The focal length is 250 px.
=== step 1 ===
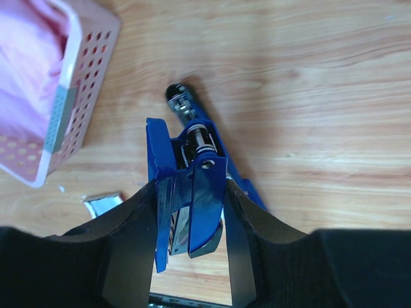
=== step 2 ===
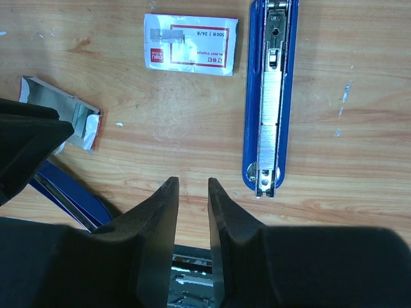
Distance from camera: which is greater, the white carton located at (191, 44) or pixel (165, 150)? pixel (165, 150)
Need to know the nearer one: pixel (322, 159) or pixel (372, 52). pixel (372, 52)
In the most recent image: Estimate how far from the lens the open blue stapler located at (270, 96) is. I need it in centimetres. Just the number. 17.2
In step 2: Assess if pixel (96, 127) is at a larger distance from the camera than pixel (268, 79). yes
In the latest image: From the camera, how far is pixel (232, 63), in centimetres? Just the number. 18.3
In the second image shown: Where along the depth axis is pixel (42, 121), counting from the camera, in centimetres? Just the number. 19.1
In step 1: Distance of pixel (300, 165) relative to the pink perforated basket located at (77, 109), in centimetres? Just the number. 25.8
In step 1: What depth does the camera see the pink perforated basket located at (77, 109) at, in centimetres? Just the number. 27.7
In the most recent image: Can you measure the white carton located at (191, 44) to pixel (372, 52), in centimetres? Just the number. 13.0
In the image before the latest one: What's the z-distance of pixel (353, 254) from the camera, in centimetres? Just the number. 3.1
